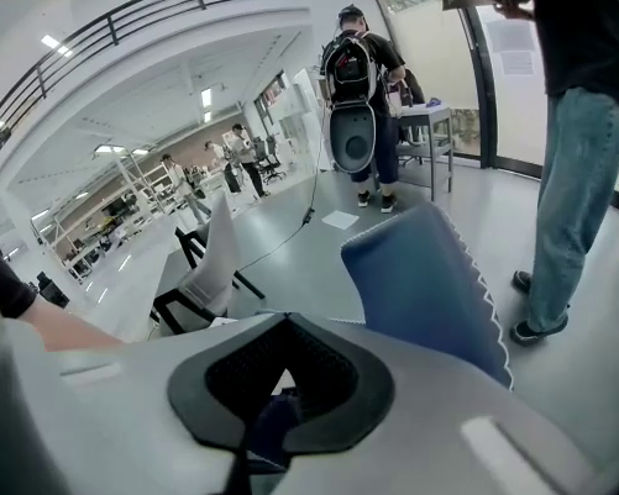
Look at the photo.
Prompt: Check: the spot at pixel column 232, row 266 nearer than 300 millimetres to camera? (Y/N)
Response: N

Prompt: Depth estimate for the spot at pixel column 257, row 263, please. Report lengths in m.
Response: 1.650

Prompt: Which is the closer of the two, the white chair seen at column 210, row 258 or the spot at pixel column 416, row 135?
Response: white chair seen at column 210, row 258

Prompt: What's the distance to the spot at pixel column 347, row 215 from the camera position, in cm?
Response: 178.5

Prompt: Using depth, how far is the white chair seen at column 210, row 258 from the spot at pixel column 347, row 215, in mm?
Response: 1464

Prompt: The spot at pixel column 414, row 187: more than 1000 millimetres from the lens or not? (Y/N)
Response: Y

